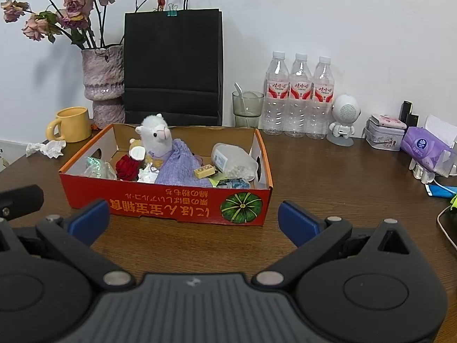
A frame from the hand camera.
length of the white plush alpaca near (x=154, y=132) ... 8.3 centimeters
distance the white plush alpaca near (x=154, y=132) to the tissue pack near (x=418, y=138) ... 61.4 centimeters
